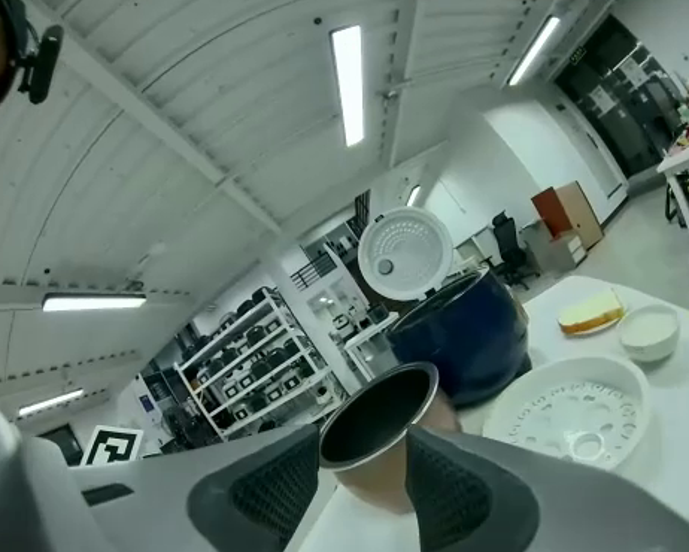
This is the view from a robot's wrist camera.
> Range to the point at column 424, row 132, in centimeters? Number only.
326.4
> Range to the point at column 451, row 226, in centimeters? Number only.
468.6
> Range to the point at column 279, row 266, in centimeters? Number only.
346.1
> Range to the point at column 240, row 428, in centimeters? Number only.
290.0
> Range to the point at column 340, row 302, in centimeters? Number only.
540.1
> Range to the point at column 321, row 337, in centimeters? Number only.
324.7
